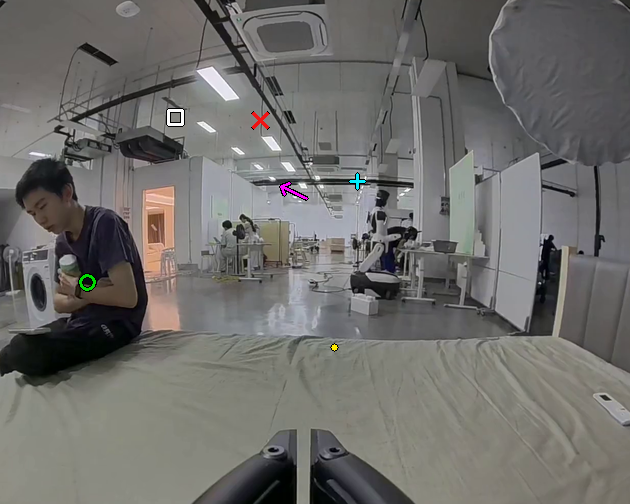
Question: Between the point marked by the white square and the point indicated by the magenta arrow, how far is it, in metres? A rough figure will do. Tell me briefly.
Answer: roughly 3.4 m

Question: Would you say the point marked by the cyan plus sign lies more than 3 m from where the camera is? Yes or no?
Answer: Yes.

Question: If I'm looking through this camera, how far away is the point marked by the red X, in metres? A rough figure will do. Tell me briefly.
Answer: That's 7.1 m.

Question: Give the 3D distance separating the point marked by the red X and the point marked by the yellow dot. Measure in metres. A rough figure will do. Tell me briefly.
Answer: About 7.4 m apart.

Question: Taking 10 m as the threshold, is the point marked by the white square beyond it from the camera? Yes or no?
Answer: No.

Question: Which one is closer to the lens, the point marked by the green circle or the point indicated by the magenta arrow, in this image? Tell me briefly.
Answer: The point marked by the green circle, it seems.

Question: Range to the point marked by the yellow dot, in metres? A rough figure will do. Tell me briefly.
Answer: About 0.9 m.

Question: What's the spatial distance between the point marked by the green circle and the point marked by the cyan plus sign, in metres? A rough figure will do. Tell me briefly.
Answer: Looks like 7.2 m.

